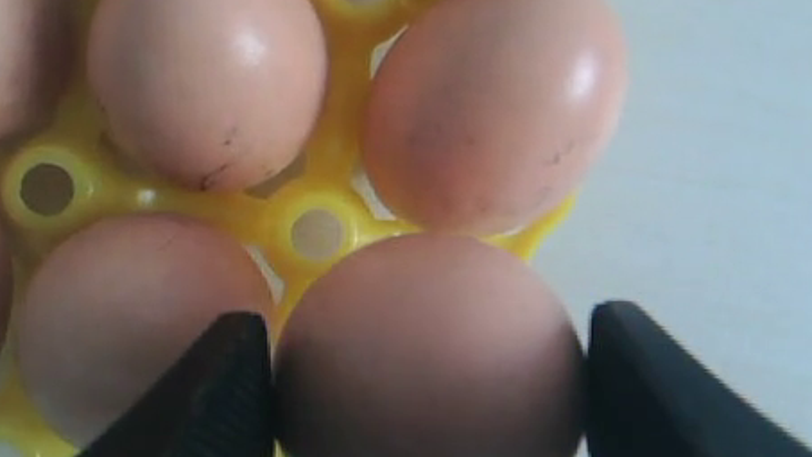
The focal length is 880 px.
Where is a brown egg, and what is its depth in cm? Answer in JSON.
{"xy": [427, 361], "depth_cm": 10.2}
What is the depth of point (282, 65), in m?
0.145
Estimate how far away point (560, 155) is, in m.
0.147
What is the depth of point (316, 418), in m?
0.106
